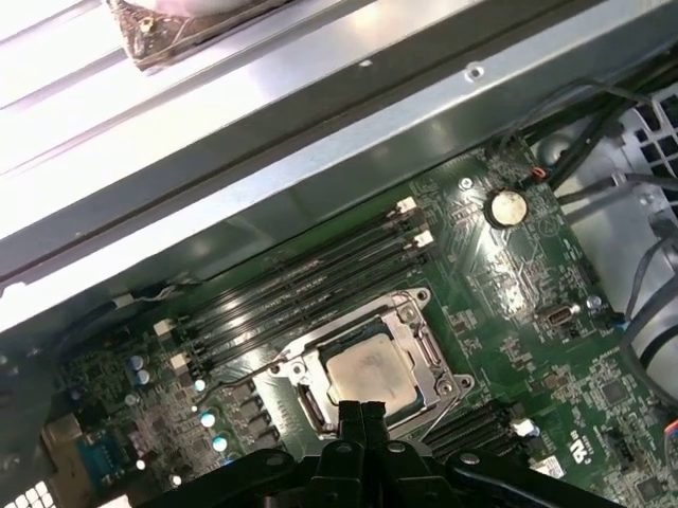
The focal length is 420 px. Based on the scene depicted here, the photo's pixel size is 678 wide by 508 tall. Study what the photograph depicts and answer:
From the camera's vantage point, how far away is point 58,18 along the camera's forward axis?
0.273 metres

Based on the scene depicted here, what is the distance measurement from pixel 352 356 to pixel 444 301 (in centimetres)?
6.1

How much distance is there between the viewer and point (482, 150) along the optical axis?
244mm

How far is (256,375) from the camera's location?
24.0cm

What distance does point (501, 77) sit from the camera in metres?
0.095

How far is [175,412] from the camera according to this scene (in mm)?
239

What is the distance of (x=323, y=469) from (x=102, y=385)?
194 millimetres

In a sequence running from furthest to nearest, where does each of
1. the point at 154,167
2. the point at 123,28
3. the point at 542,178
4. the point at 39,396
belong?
the point at 123,28, the point at 542,178, the point at 39,396, the point at 154,167

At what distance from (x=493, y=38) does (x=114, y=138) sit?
0.831ft

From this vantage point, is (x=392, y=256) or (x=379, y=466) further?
(x=392, y=256)

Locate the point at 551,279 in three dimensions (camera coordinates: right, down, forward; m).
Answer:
(0.124, 0.012, 0.242)

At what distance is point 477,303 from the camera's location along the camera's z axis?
9.50 inches

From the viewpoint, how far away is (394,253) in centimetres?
23.8

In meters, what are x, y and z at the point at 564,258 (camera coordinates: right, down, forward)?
(0.132, 0.000, 0.242)

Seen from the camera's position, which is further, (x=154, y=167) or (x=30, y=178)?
(x=30, y=178)

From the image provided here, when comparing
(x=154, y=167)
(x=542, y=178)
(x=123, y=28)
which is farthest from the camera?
(x=123, y=28)

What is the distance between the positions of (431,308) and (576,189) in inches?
4.73

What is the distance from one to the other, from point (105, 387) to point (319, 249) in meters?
0.147

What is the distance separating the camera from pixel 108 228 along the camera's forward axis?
0.094m

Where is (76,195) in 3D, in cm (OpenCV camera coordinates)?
(-16.8, -4.1, 26.9)

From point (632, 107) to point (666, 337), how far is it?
13.6 cm

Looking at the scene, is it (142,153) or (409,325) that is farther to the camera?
(142,153)

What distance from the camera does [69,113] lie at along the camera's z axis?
272 mm
